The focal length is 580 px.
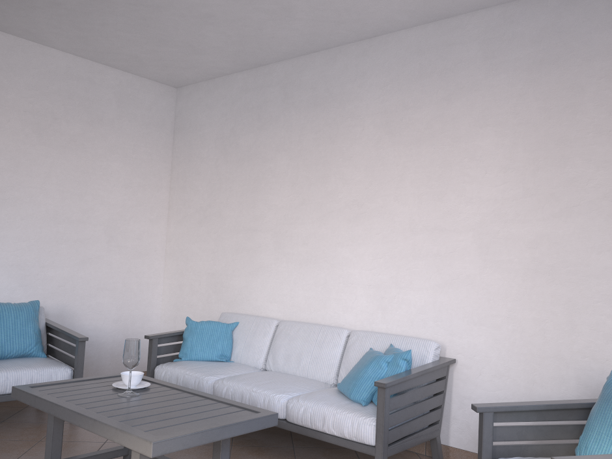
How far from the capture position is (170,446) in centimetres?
231

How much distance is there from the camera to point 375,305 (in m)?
4.07

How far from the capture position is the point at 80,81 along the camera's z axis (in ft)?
16.6

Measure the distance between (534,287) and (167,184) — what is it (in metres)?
3.69

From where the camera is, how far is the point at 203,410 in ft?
9.13

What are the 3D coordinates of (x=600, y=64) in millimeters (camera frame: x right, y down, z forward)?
(1660, -932, 3226)

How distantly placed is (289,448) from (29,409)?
6.83ft

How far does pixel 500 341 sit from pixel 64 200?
3676 millimetres

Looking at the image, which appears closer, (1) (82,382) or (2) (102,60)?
(1) (82,382)

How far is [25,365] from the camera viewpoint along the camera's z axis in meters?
3.97

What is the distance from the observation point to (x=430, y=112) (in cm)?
391

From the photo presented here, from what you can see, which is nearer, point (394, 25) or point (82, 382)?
point (82, 382)

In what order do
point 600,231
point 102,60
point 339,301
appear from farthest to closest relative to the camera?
point 102,60, point 339,301, point 600,231

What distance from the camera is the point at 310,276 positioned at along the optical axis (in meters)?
4.49

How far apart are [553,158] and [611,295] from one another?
834mm

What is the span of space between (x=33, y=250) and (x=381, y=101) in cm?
304

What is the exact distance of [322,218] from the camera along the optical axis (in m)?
4.45

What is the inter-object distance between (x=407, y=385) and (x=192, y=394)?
46.1 inches

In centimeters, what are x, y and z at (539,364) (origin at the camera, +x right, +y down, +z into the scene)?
(134, 78, 332)

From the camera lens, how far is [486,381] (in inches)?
138

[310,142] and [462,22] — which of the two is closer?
[462,22]

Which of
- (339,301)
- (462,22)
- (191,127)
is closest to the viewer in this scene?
(462,22)

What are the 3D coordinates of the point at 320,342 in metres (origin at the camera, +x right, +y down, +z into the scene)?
(0.10, 0.79, 4.06)
